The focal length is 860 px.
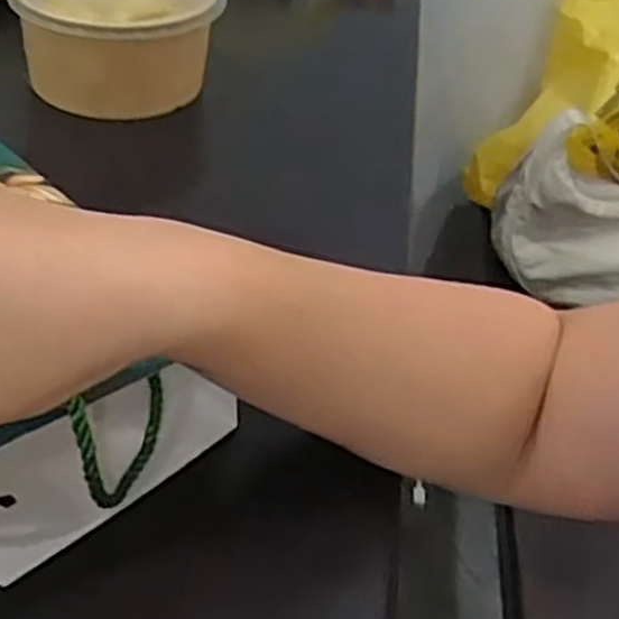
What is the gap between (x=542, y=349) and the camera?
1.211 feet

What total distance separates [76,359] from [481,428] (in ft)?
0.596

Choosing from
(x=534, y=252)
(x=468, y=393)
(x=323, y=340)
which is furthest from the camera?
(x=534, y=252)

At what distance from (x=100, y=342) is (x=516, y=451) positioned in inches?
7.82

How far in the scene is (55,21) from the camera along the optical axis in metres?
0.523

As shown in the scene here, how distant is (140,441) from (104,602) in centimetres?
7.2

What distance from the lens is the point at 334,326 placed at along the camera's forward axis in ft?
1.004

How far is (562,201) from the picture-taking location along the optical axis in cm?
91.0

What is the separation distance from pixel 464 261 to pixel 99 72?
2.748ft

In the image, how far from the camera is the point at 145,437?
1.202 feet

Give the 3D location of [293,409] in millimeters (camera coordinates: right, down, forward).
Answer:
(-7, 36, 321)

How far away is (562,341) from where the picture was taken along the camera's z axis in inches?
14.92

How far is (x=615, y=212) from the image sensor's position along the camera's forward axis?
94.6 cm

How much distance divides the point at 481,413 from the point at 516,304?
0.060 m

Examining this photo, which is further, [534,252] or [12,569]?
[534,252]

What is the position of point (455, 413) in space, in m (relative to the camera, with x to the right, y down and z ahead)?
(0.057, 0.040, 0.350)

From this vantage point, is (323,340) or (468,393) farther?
(468,393)

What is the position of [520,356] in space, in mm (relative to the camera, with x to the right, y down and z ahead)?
(85, 18, 363)

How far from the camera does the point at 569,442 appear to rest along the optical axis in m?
0.363

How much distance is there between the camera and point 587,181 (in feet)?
3.074

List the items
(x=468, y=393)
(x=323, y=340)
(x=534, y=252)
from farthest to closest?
(x=534, y=252) > (x=468, y=393) > (x=323, y=340)

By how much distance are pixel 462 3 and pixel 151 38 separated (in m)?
0.836
